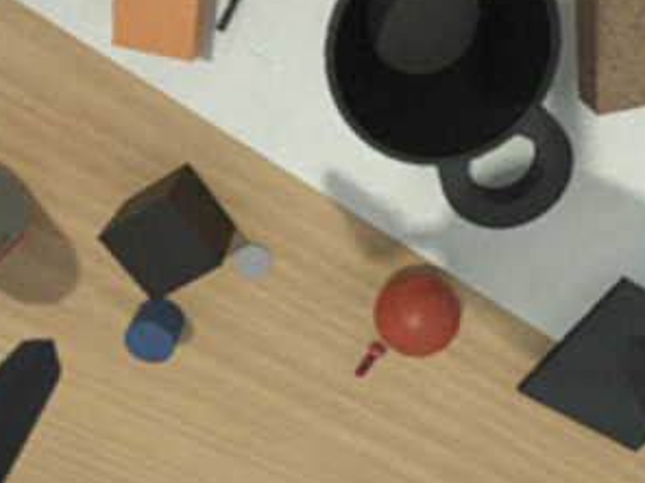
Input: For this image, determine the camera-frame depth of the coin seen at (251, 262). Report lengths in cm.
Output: 33.5
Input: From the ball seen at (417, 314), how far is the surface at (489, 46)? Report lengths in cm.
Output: 11.9
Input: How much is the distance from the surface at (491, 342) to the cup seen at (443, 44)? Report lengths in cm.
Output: 16.2
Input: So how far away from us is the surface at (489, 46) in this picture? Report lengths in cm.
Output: 25.9
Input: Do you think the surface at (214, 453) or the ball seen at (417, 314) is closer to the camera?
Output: ball seen at (417, 314)
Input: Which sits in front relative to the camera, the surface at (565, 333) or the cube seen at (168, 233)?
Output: cube seen at (168, 233)
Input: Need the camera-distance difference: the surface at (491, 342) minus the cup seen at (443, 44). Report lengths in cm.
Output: 7.4
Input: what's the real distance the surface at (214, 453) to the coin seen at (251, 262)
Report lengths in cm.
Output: 14.4
